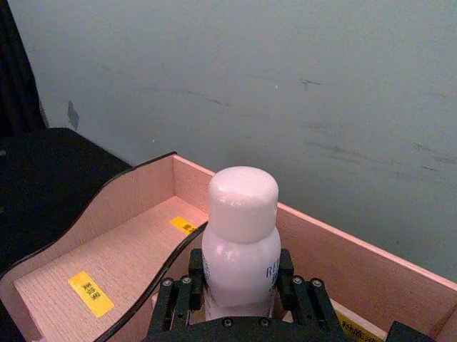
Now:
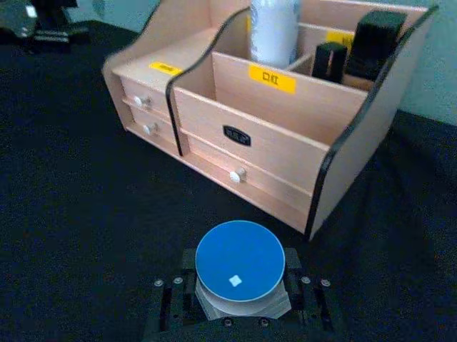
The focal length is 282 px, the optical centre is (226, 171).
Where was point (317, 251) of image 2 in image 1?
out of view
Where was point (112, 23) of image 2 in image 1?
[83, 134]
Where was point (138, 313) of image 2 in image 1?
out of view
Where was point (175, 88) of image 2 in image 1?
out of view
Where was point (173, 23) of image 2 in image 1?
[121, 203]
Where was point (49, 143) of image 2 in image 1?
out of view
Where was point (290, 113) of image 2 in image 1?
out of view
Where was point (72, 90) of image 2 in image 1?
out of view
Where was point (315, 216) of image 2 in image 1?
out of view
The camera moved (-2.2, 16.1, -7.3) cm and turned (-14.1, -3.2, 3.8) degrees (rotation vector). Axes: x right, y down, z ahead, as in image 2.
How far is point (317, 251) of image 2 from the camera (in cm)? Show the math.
In image 1: out of view, so can't triangulate
Estimated depth ≈ 23.2 cm
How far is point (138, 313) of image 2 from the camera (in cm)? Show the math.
In image 1: out of view, so can't triangulate
Estimated depth ≈ 20.7 cm
